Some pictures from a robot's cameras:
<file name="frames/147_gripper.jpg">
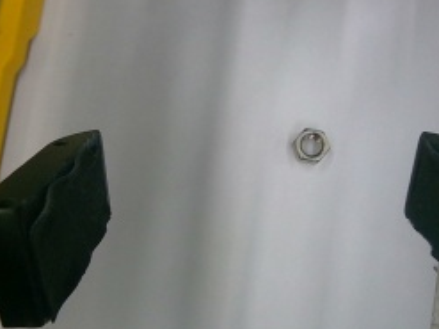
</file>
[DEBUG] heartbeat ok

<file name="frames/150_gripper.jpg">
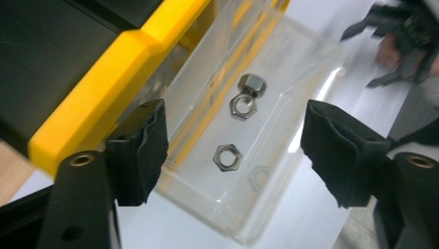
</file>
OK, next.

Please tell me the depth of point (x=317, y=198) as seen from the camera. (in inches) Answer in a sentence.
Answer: In camera coordinates, point (x=317, y=198) has a depth of 15.7 in.
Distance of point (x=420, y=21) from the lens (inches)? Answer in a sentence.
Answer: The scene depth at point (x=420, y=21) is 13.2 in.
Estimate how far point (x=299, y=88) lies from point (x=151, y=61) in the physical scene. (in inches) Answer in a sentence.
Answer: Point (x=151, y=61) and point (x=299, y=88) are 15.1 in apart.
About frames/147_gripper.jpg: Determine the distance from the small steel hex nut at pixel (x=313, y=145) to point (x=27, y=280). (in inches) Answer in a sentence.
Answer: The Euclidean distance from the small steel hex nut at pixel (x=313, y=145) to point (x=27, y=280) measures 8.4 in.
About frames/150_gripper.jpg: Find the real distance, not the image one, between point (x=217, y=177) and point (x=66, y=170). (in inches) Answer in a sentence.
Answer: The distance of point (x=217, y=177) from point (x=66, y=170) is about 13.5 in.
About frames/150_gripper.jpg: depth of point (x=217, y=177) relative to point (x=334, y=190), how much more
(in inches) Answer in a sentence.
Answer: Relative to the camera, point (x=217, y=177) is deeper than point (x=334, y=190) by 12.2 in.
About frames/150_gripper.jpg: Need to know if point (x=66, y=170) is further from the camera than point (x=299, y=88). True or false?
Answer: False.
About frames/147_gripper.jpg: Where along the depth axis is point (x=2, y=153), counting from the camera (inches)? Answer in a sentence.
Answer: Point (x=2, y=153) lies at roughly 10.8 in from the camera.
